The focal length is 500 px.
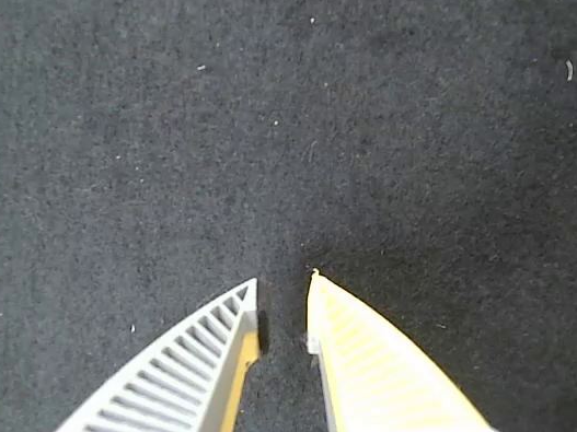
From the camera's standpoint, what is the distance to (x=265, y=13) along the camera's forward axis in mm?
130

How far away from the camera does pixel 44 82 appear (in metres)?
0.138

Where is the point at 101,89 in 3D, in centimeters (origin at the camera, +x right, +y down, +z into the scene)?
(-5.1, -3.5, 13.7)

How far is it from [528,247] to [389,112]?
0.162 feet

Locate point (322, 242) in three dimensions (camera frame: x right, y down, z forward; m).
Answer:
(0.009, 0.007, 0.133)

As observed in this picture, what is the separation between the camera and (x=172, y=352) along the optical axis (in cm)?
9.9

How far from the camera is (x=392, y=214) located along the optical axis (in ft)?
0.428

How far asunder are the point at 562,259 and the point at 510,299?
0.63 inches

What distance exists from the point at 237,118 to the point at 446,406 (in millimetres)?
86

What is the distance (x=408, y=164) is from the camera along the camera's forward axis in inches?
5.08

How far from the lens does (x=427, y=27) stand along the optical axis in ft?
0.413

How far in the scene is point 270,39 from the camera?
0.130 metres

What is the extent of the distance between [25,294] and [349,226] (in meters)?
0.095

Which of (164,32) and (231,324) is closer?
(231,324)

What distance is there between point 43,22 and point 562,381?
0.168 m

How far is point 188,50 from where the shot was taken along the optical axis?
0.437ft

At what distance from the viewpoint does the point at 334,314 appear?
0.111 meters

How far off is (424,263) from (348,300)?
0.092ft

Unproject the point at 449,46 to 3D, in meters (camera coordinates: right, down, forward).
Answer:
(0.040, -0.043, 0.126)
